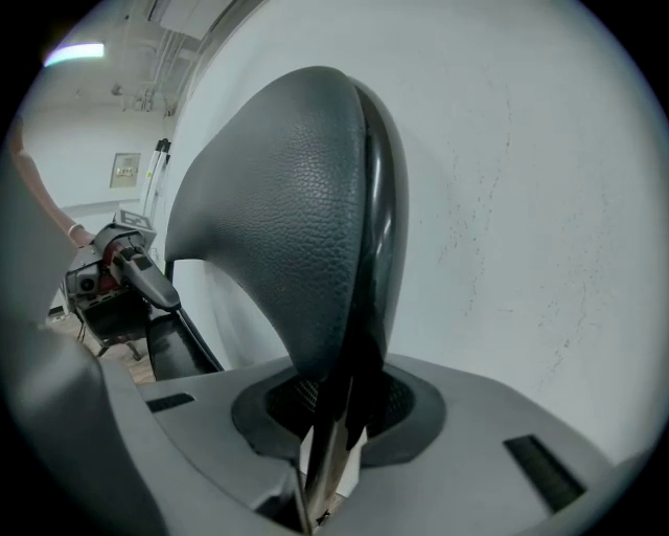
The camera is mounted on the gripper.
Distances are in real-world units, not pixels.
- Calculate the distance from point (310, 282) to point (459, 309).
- 88 mm
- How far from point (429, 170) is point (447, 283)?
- 69 mm
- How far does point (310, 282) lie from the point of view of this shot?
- 77 mm
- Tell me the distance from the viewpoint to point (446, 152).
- 72 mm
